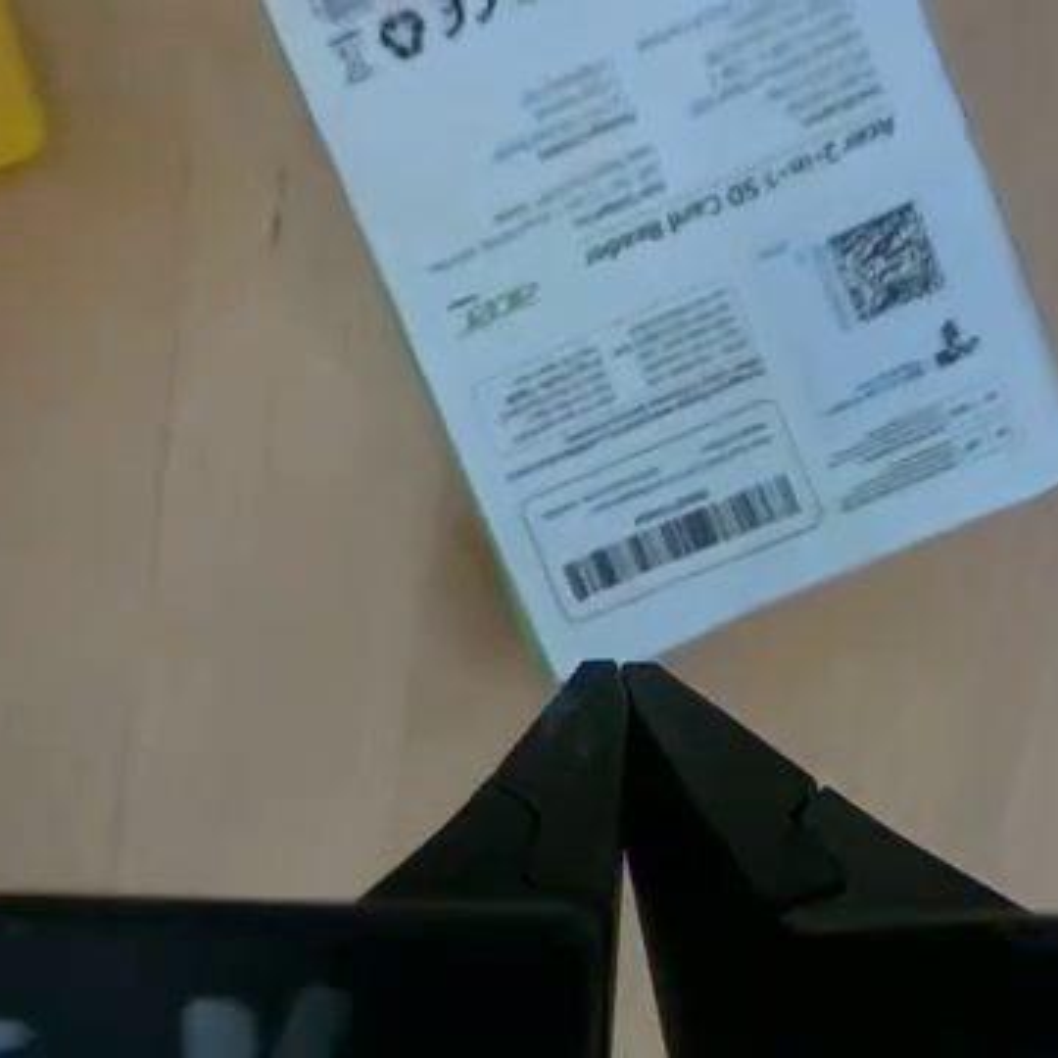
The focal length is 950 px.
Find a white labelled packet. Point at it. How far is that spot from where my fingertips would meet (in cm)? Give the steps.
Where the fingertips would meet: at (590, 705), depth ≈ 11.0 cm
White labelled packet: at (686, 327), depth ≈ 14.1 cm
Ahead = object depth − fingertip depth = 14.1 − 11.0 = 3.1 cm
Right of the fingertips ≈ 1.7 cm
Down from the fingertips ≈ -5.0 cm
Distance = √(ahead² + right² + down²) = √(3.1² + 1.7² + (-5.0)²) = 6.1 cm
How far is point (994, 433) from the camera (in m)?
0.140
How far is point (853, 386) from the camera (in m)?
0.140
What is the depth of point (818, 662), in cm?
16.2
